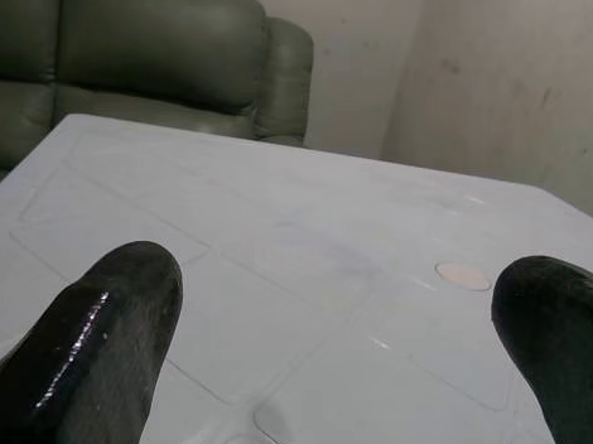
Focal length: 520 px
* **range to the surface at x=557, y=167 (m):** 1.01
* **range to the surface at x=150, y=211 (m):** 0.43
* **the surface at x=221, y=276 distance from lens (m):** 0.34
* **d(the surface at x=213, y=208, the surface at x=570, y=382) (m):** 0.40
